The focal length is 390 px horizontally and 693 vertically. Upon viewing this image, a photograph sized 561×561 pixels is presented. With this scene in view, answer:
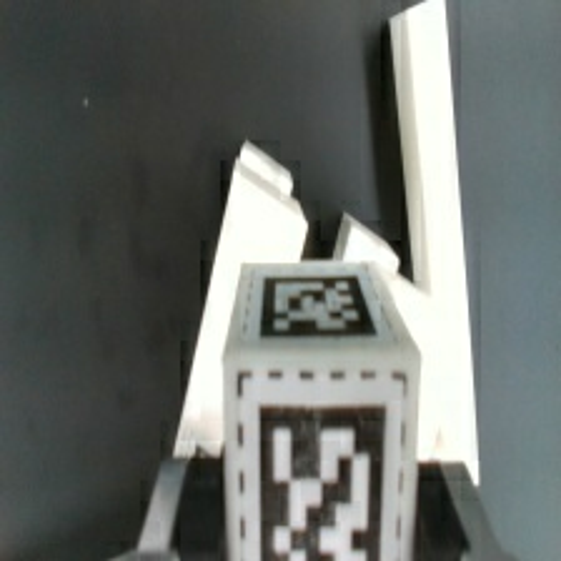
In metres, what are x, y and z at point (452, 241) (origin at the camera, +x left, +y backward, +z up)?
(-0.097, -0.230, 0.011)

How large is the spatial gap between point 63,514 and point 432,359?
9.59 inches

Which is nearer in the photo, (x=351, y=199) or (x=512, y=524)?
(x=351, y=199)

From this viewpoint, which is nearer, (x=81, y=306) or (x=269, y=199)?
(x=269, y=199)

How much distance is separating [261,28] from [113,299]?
0.13 m

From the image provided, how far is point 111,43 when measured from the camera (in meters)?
0.23

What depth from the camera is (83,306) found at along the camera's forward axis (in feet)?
0.82

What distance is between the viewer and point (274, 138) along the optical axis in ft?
0.80

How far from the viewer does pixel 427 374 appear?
0.16m

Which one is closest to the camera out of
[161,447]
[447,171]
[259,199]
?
[259,199]

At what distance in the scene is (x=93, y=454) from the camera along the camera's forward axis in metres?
0.26

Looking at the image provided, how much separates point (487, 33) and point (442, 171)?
0.212ft

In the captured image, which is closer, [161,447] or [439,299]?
[439,299]

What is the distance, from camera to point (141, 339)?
0.26 m

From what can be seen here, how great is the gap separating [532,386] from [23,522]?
353 millimetres

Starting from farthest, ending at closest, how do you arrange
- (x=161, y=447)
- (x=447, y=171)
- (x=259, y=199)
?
(x=161, y=447) → (x=447, y=171) → (x=259, y=199)

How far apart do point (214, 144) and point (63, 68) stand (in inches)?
3.47

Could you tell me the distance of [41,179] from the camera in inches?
9.33

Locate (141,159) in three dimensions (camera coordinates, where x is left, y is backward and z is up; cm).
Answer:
(8.6, -24.0, 4.0)

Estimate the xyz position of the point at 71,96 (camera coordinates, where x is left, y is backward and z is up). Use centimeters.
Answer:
(12.4, -23.2, 5.9)

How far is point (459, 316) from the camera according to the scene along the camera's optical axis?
23.6 centimetres

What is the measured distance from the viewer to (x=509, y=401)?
0.916 ft

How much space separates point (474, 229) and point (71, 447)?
277 mm
